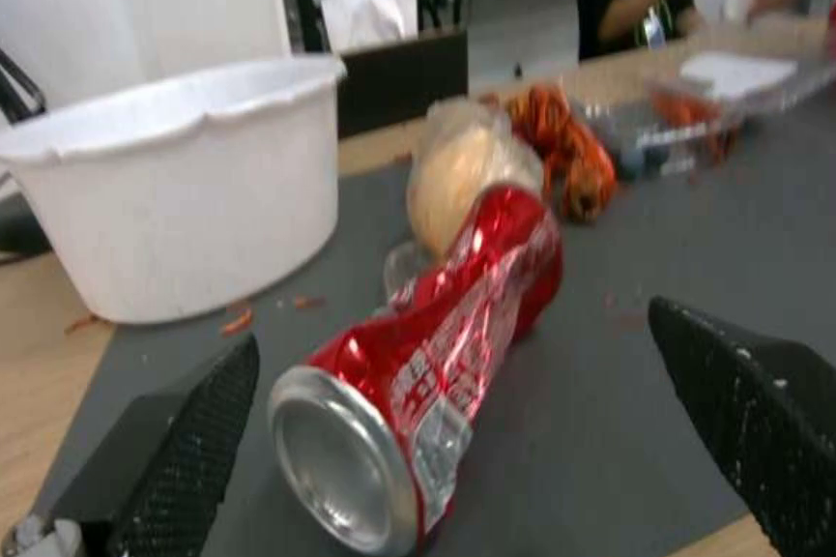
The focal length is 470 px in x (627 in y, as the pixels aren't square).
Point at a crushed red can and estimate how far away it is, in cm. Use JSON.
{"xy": [371, 419], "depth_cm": 12.3}
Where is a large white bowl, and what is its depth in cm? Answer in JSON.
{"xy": [181, 191], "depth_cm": 25.3}
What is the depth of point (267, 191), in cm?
28.2
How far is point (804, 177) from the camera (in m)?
0.34
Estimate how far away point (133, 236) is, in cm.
25.7
